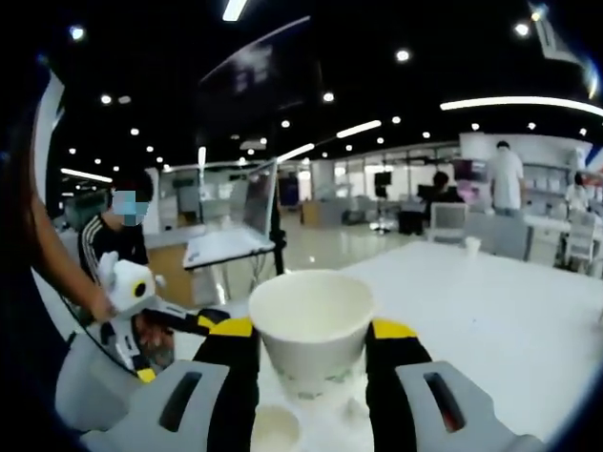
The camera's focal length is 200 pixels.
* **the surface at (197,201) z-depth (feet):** 19.0
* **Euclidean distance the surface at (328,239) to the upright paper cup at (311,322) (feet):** 14.5
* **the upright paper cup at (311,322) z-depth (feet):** 0.3
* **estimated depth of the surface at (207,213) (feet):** 19.3
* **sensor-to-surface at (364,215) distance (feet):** 18.5
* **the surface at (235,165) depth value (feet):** 19.5
